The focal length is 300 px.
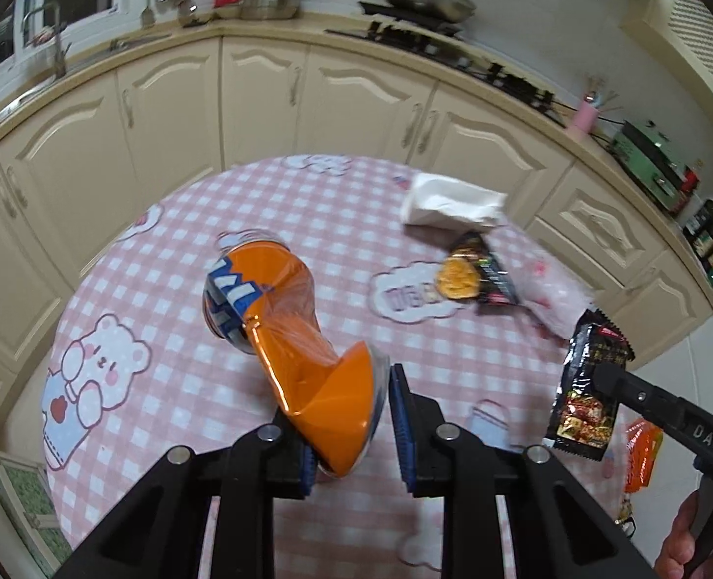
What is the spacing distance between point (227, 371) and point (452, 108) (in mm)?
784

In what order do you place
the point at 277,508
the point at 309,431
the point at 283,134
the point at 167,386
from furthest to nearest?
the point at 283,134
the point at 167,386
the point at 277,508
the point at 309,431

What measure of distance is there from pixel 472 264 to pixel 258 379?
20.7cm

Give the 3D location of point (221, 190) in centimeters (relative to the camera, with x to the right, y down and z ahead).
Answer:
(-14.0, -10.4, 28.0)

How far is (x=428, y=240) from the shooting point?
292mm

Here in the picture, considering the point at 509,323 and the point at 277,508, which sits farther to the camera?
the point at 509,323

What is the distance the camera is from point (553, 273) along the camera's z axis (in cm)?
23.6

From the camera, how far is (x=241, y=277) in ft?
0.307

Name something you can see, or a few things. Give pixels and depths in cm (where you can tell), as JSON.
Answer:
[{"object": "pink checked table", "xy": [167, 246], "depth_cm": 22.7}, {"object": "crushed orange soda can", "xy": [300, 344], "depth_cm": 8.5}, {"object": "orange packet", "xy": [641, 454]}]

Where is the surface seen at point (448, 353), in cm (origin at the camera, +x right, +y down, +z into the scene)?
(7.2, 5.0, 22.4)

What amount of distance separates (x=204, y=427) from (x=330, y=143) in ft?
3.093

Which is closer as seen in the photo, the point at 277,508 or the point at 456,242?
the point at 277,508

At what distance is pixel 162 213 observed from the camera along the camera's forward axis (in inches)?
9.78

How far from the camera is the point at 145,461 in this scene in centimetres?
13.2

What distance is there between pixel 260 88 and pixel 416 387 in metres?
1.078

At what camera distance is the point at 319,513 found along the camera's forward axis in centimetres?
14.2

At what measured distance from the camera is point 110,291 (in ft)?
0.624

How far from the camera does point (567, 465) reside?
0.179m
